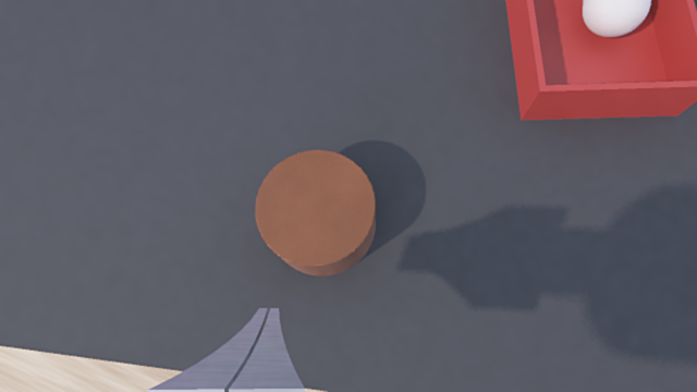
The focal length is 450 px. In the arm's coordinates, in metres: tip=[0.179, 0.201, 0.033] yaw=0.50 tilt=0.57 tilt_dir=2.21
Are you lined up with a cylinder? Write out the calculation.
Cylinder: at (317, 211)
Where the gripper would land: (303, 330)
Offset right in the image ≈ 0.010 m
Offset up in the image ≈ 0.049 m
Image right, in the arm's axes = (cos(yaw), sin(yaw)) = (cos(0.50), sin(0.50)) = (0.878, 0.479)
Image up, in the arm's axes = (-sin(yaw), cos(yaw)) = (-0.479, 0.878)
Move = offset right × image right + offset up × image up = 0.010 × (0.878, 0.479) + 0.049 × (-0.479, 0.878) = (-0.015, 0.048) m
Goal = tip + move = (0.179, 0.201) + (-0.015, 0.048) = (0.164, 0.249) m
Distance to move = √((-0.015)² + 0.048²) = 0.050 m
Lined up (within 0.02 m)? 0.050 ≥ 0.02, so no
